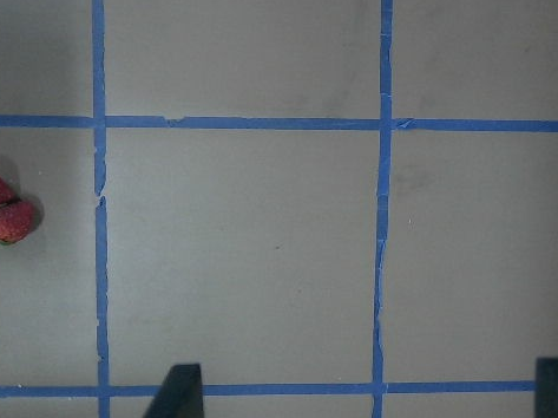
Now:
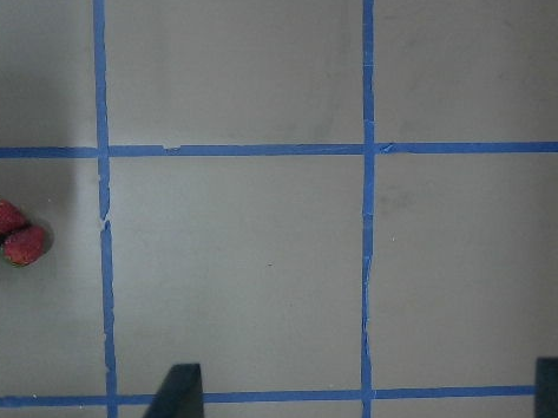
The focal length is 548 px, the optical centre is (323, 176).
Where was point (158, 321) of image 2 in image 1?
[156, 306]
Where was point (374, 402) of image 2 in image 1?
[386, 396]
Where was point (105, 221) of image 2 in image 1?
[100, 197]
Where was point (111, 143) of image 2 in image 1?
[108, 113]
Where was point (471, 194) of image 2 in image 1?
[492, 175]
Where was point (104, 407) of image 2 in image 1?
[95, 399]
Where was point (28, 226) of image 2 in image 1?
[17, 200]
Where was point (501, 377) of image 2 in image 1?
[521, 371]
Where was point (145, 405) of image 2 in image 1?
[142, 400]
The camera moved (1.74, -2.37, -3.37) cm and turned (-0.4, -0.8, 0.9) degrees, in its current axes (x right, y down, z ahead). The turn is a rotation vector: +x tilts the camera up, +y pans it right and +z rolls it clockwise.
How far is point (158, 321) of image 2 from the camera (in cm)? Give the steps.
In image 1: (156, 306)
Lens distortion: small
Corrected for the turn = (156, 306) rotated by (0.4, 0.8, -0.9) degrees = (167, 304)
Parallax in y = 304 − 321 = -17 px
Pixels from centre = 304 − 176 = 128 px
Depth = (focal length × move down − pixels from centre × move ahead) ÷ parallax = (548 × (-2.37) − 128 × (-3.37)) ÷ (-17) = (-1298.76 − (-431.36)) ÷ (-17) = -867.4 ÷ (-17) = 51.0 cm
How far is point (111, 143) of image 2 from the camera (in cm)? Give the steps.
In image 1: (108, 113)
Lens distortion: small
Corrected for the turn = (108, 113) rotated by (0.4, 0.8, -0.9) degrees = (116, 113)
Parallax in y = 113 − 143 = -30 px
Pixels from centre = 113 − 176 = -63 px
Depth = (focal length × move down − pixels from centre × move ahead) ÷ parallax = (548 × (-2.37) − (-63) × (-3.37)) ÷ (-30) = (-1298.76 − 212.31) ÷ (-30) = -1511.07 ÷ (-30) = 50.4 cm
